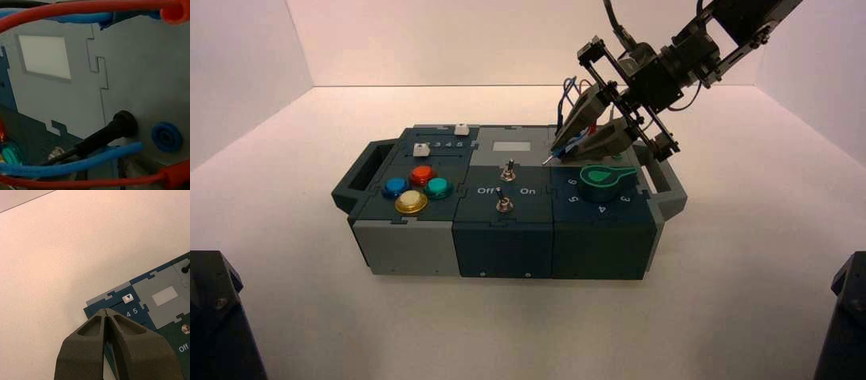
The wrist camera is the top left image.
Depth comparison between pixel (99, 76) and pixel (170, 103): which is farther? pixel (99, 76)
depth from camera for pixel (5, 129)
(Unit: centimetres) roughly 25 cm
Which lies at the greater depth: pixel (131, 123) or pixel (70, 92)? pixel (70, 92)
